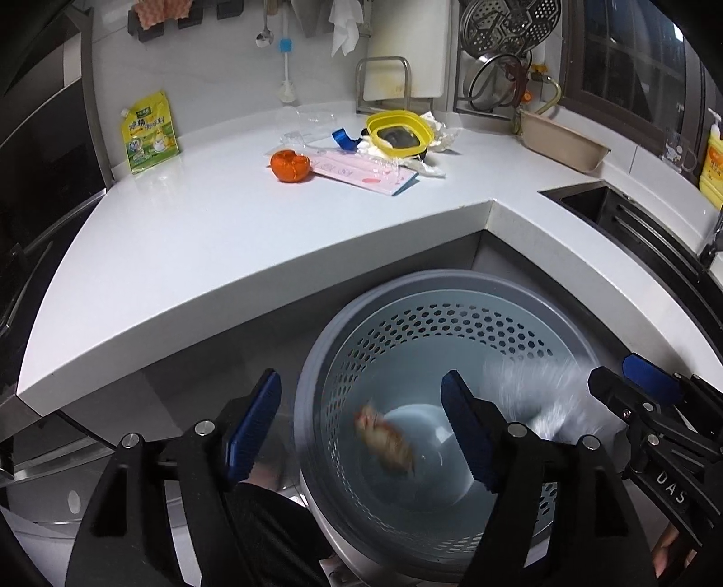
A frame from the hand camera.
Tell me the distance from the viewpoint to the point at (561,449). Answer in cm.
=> 5.9 centimetres
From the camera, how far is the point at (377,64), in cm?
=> 49.6 centimetres
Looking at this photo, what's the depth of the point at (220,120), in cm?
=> 49.3 centimetres
